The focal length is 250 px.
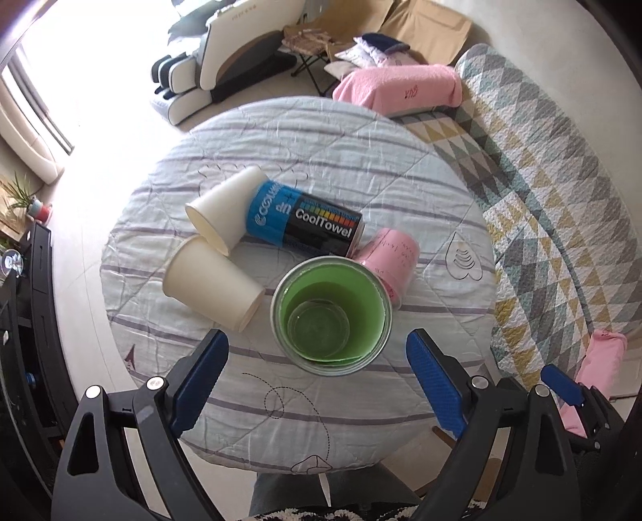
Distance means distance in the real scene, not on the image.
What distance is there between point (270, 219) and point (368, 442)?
256mm

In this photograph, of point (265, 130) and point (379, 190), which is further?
point (265, 130)

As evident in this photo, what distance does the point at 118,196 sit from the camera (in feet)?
3.752

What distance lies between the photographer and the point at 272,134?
1.110ft

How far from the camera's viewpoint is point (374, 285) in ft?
0.456

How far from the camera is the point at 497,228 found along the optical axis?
27.79 inches

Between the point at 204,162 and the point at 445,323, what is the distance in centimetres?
39.0

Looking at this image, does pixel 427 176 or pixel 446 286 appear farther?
pixel 427 176

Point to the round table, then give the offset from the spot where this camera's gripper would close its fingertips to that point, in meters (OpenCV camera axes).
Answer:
(401, 168), offset (0.127, -0.173, 0.197)

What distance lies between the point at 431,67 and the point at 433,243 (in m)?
1.007

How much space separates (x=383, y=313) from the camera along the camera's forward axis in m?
0.136

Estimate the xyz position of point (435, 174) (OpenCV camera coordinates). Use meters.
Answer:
(0.184, -0.136, 0.329)

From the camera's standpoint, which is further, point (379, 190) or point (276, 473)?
point (379, 190)

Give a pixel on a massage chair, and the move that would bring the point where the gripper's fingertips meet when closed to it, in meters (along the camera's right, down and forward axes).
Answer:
(225, 68), offset (-0.575, -1.283, 1.005)

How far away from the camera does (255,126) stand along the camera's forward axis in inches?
13.59

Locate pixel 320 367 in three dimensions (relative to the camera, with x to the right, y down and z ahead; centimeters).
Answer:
(0.3, 5.6, 12.4)

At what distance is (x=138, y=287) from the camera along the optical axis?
9.95 inches

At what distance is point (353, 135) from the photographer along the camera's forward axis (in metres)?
0.346

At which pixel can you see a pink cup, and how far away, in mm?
(387, 261), 216 mm

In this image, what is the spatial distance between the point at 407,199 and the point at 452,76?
99.2 cm

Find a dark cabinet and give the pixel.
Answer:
[24,321]
